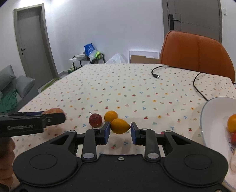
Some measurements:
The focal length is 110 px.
**What's the camera depth reading for the white plate at <212, 118>?
A) 0.10 meters
B) 0.24 meters
C) 0.15 meters
D) 0.06 meters**
C

**Is it the yellow lemon at <120, 126> or pixel <181, 28> that's closer to the camera?
A) pixel <181, 28>
B) the yellow lemon at <120, 126>**
B

**Distance between pixel <147, 14> and the yellow lemon at <120, 126> please
A) 0.72 meters
B) 1.60 meters
C) 1.08 meters**
B

**Guess how far pixel <157, 127> is from the lens.
A) 0.08 meters
B) 0.18 meters
C) 0.04 meters
D) 0.02 meters**
B

**What's the distance to pixel <35, 117> from the camera position?
A) 0.23 meters
B) 0.11 meters**
B

**how far past pixel <164, 46> is pixel <147, 14>, depth-wise
A) 0.09 meters
B) 0.74 meters
C) 0.37 meters
D) 0.18 meters**
B

